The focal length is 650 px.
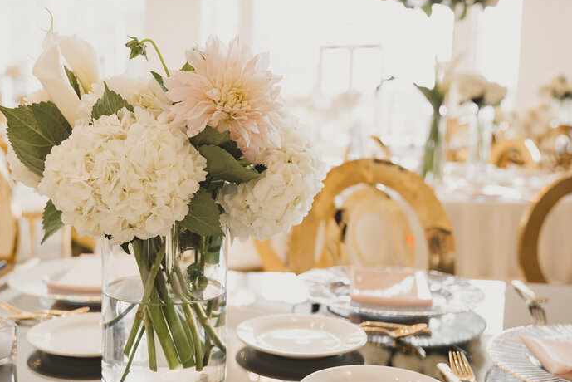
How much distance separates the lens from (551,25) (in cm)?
791

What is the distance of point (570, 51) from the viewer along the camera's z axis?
789cm

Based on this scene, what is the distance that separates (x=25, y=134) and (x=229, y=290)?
26.2 inches

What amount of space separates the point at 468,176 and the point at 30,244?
250 centimetres

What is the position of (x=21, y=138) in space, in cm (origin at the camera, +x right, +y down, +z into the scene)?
(-29, -6, 69)

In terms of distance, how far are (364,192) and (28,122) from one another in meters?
1.18

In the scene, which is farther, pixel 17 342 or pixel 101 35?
pixel 101 35

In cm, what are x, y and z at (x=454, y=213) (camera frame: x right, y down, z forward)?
(67, 9, 260)

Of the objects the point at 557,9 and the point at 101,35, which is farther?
the point at 101,35

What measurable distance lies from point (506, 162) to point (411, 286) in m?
3.92

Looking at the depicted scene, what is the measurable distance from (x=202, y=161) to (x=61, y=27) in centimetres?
982

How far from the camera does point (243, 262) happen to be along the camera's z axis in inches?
84.3

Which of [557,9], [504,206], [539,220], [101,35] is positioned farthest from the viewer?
[101,35]

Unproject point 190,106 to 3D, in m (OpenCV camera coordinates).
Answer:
(-0.10, -0.08, 0.65)

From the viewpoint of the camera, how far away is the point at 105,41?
31.1 ft

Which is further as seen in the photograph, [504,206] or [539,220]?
[504,206]

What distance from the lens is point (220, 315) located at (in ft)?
2.51

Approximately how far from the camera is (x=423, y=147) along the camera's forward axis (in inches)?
115

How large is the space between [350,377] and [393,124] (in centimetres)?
816

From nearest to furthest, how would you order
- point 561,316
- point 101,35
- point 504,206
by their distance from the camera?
point 561,316
point 504,206
point 101,35

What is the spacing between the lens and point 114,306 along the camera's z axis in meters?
0.74

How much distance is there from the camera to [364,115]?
8.59 meters

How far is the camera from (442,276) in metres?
1.34
